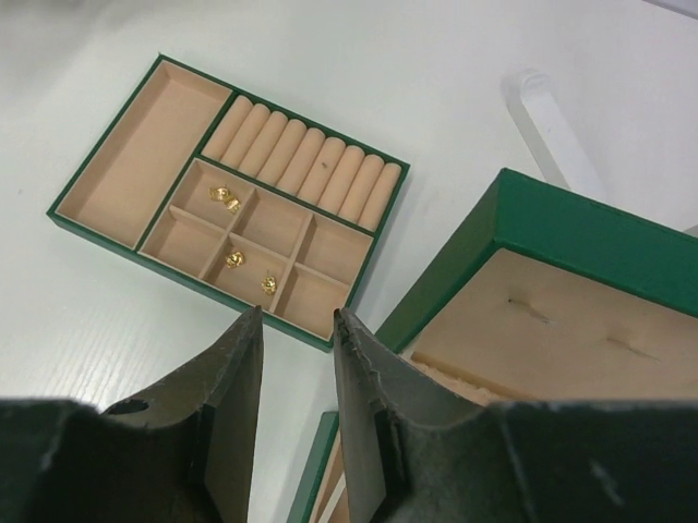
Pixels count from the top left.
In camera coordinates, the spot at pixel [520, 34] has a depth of 46.7cm.
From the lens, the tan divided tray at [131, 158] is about 34.8cm away.
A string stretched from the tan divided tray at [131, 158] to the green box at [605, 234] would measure 32.5cm.
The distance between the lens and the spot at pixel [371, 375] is 9.0cm.
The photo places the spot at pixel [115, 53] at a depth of 37.8cm.
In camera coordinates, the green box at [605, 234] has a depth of 14.2cm.
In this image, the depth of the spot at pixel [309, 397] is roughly 32.3cm.
